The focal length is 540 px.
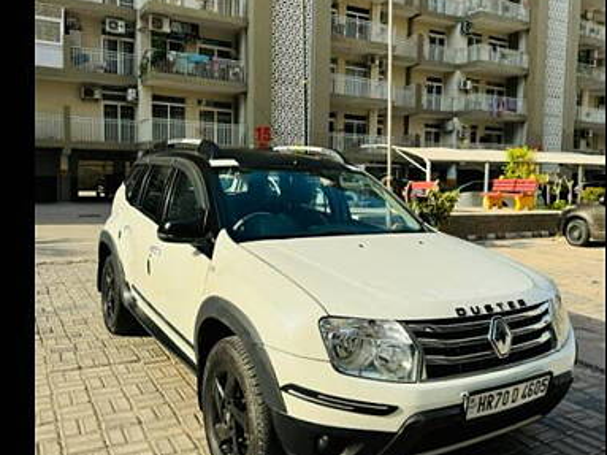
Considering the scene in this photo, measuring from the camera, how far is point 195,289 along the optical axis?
3.09 m

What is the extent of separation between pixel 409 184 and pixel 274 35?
10.0 metres

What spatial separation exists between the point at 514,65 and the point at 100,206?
898 inches

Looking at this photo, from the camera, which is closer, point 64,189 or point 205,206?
point 205,206

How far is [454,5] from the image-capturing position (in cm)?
2801

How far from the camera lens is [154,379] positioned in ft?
13.4

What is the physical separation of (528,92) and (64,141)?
24507mm

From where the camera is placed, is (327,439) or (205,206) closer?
(327,439)

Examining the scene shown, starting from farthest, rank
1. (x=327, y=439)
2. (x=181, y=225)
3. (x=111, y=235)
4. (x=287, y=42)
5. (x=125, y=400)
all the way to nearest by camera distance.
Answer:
1. (x=287, y=42)
2. (x=111, y=235)
3. (x=125, y=400)
4. (x=181, y=225)
5. (x=327, y=439)

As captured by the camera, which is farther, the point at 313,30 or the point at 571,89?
the point at 571,89

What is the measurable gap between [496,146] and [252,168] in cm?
2935

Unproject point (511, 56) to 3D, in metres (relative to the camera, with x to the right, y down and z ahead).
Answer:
(11.54, -9.51, 29.17)

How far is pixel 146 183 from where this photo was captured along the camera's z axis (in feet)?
15.1

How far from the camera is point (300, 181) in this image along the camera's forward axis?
3.65m

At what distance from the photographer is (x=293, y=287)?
2.40m

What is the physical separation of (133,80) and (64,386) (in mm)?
20054

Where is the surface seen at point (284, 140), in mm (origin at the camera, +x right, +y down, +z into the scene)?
(-807, -3739, 22877)

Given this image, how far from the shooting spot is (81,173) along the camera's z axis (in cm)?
2363

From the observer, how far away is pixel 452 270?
8.94 ft

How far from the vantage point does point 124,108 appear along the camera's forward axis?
74.0 ft

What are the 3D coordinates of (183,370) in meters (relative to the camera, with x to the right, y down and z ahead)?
(-0.94, 1.11, 4.25)

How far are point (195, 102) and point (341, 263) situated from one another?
70.7 ft

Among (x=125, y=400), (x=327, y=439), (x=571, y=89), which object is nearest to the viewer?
(x=327, y=439)
